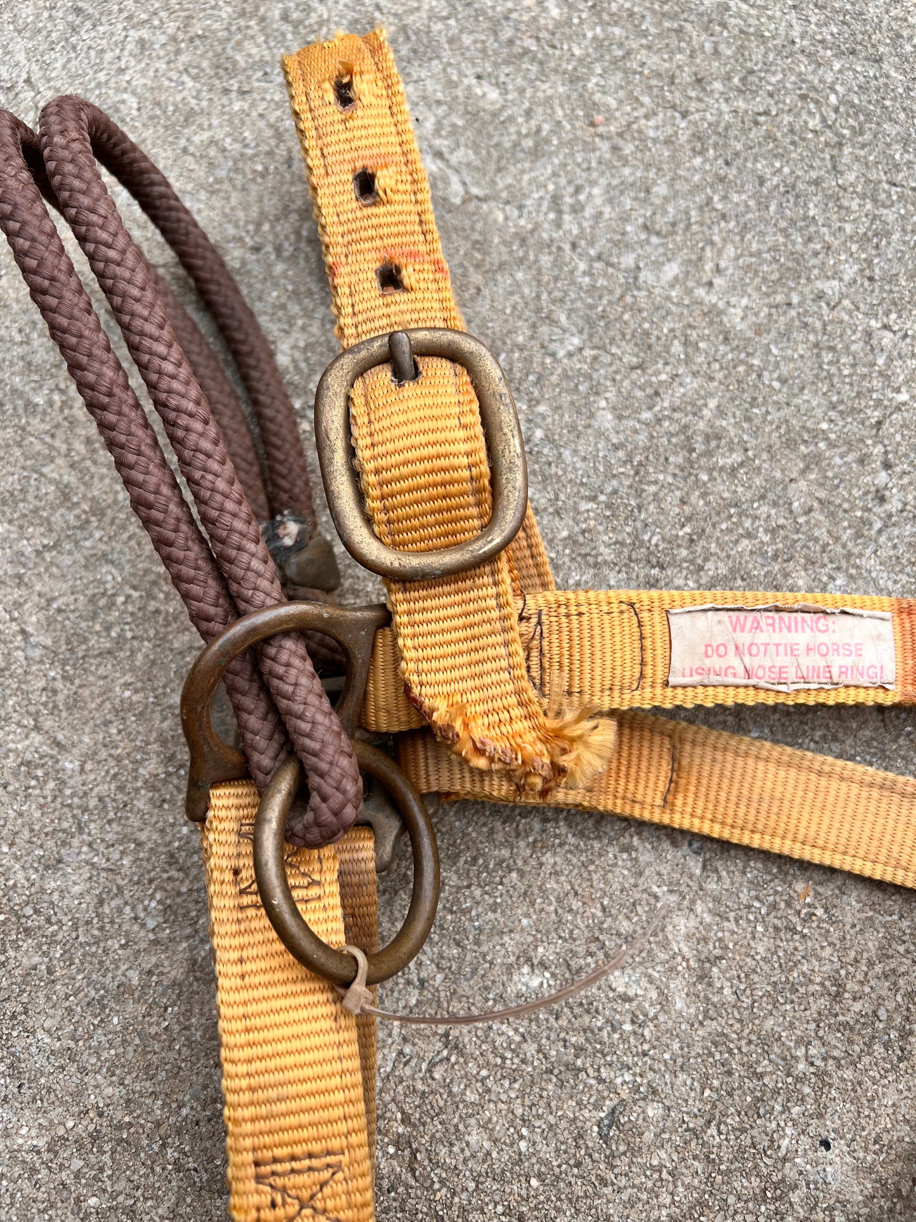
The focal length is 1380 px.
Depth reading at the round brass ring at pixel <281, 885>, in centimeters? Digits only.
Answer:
28.1
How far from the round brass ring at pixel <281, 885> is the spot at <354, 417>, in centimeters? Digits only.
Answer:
10.3
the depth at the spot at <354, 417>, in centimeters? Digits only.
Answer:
30.7
